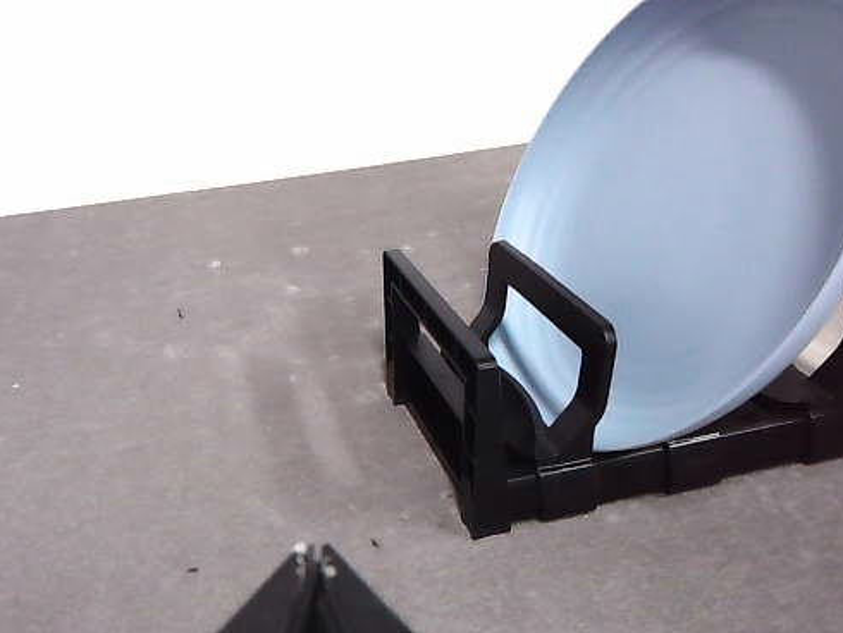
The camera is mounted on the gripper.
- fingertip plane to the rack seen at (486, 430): 15 cm
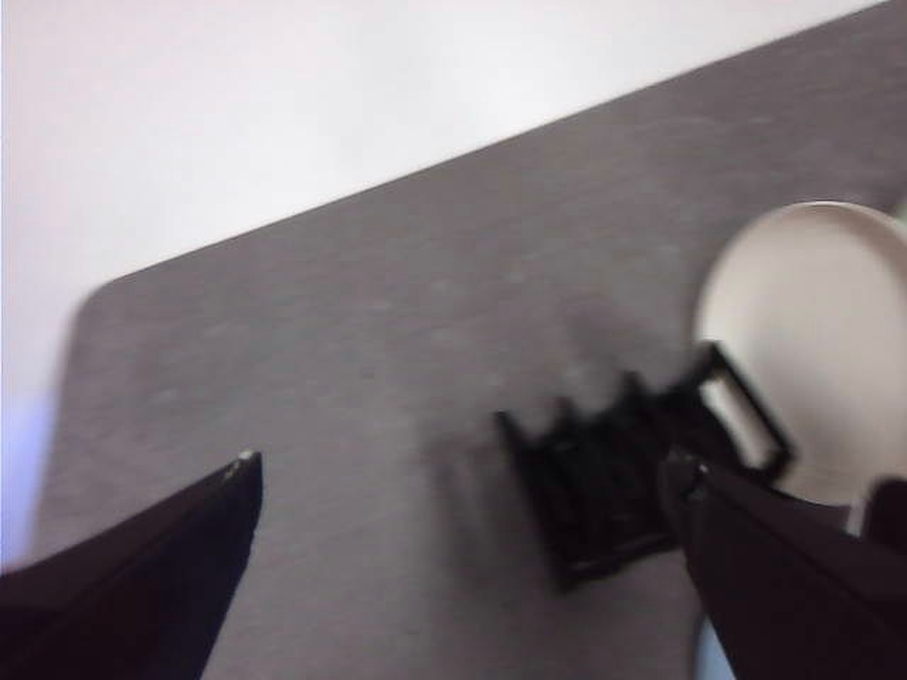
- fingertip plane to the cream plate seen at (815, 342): 31 cm
